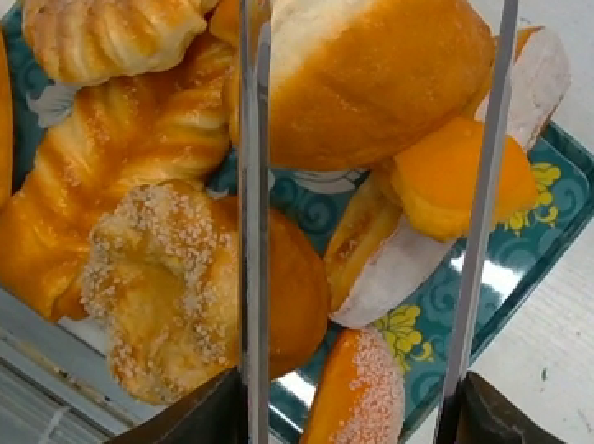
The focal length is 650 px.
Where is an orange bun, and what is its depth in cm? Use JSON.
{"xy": [352, 426], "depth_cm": 35.9}
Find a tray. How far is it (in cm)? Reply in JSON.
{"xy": [529, 244], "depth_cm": 42.1}
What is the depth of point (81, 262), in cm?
37.8
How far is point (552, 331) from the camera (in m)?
0.423
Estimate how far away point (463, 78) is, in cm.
30.8
